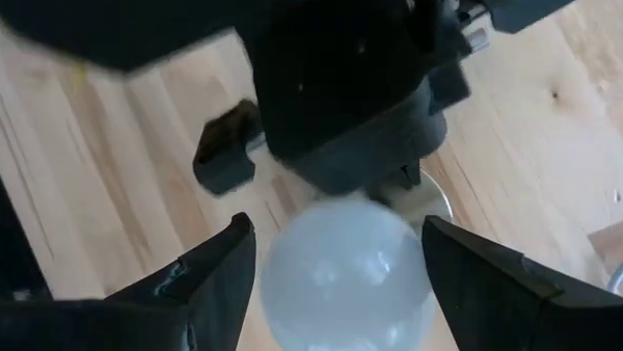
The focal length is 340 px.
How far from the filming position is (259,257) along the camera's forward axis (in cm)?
26.0

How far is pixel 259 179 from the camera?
0.26 meters

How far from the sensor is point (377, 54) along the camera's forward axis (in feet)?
0.29

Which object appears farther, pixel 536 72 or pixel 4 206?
pixel 4 206

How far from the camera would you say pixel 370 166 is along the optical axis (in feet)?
0.34

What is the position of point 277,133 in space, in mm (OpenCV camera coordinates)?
(-10, -12, 97)

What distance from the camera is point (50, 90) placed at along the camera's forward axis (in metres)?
0.30

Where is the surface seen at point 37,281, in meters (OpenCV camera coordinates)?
(-0.252, 0.098, 0.304)

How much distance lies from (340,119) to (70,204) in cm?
30.7

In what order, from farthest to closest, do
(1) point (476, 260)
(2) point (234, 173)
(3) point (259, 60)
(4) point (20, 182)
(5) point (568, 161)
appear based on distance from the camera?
(4) point (20, 182)
(5) point (568, 161)
(2) point (234, 173)
(3) point (259, 60)
(1) point (476, 260)

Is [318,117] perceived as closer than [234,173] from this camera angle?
Yes

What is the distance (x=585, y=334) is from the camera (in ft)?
0.17

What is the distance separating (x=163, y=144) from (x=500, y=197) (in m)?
0.26

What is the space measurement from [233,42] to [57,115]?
17.7 centimetres

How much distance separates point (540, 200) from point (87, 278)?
364 millimetres

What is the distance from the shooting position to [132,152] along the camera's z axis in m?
0.28

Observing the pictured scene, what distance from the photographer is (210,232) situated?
0.882ft
